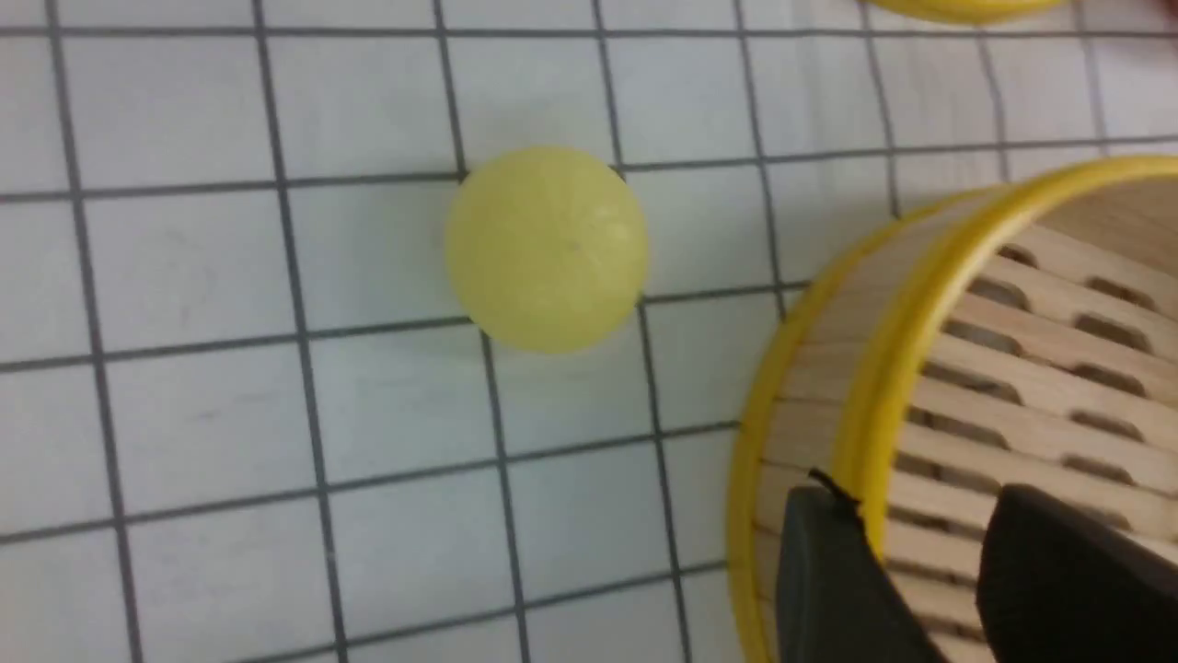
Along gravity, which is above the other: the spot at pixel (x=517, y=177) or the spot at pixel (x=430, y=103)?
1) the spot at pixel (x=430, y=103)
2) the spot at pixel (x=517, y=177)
2) the spot at pixel (x=517, y=177)
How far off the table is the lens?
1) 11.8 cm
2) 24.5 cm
2) 24.5 cm
